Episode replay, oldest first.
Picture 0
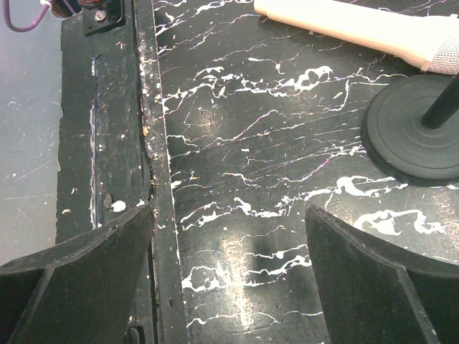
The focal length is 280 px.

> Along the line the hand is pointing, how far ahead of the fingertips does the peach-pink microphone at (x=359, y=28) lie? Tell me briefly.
216 millimetres more.
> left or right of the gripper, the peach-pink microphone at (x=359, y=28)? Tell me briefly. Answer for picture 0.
Looks like right.
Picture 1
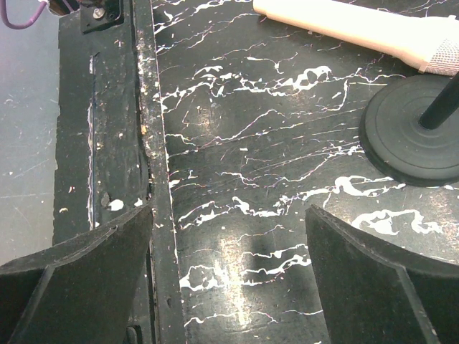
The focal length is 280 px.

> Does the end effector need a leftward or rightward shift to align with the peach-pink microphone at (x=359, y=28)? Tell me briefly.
Confirmed: right.
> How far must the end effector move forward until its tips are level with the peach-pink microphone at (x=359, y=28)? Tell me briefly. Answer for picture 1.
216 millimetres or so.
